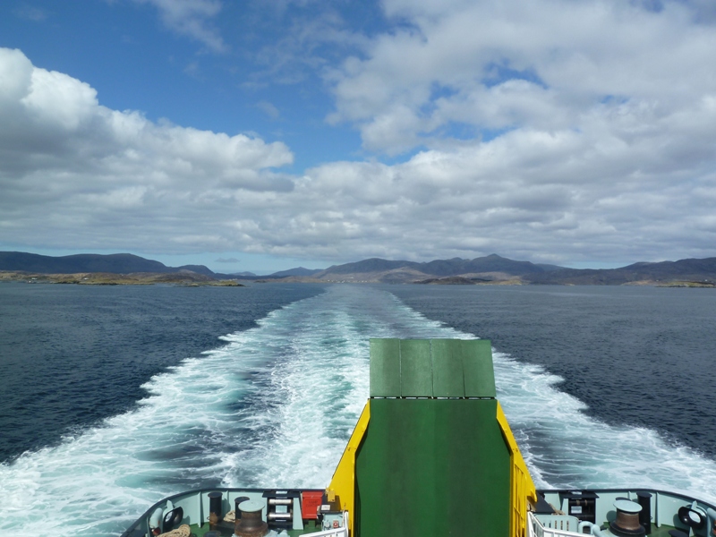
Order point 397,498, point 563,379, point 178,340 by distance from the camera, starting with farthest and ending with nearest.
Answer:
point 178,340 → point 563,379 → point 397,498

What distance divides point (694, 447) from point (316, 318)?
59.0m

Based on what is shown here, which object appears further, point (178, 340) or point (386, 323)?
point (386, 323)

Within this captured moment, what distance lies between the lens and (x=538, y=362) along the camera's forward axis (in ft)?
154

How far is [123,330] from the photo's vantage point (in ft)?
226

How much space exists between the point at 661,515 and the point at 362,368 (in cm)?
2716

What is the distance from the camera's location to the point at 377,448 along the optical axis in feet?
37.5

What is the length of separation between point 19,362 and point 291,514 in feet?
150

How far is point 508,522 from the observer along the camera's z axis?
1130cm

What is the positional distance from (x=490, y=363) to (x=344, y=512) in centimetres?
502

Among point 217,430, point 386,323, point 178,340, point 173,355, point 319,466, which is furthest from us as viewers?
point 386,323

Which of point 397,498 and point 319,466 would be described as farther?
point 319,466

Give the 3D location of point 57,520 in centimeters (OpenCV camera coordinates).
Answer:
(-1087, 912, 1677)

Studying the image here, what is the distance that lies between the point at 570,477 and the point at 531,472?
1766 millimetres

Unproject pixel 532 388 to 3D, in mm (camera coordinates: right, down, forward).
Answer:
(13608, 9362, 36031)

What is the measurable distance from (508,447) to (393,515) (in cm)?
328

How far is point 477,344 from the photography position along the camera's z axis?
474 inches

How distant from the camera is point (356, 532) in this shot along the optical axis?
1130 cm

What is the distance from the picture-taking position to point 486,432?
1150 centimetres

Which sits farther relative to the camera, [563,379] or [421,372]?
[563,379]

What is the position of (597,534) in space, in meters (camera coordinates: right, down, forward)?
(6.06, 6.74, 11.73)

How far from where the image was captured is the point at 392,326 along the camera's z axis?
6812 centimetres

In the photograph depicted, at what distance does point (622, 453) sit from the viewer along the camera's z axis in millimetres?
24078
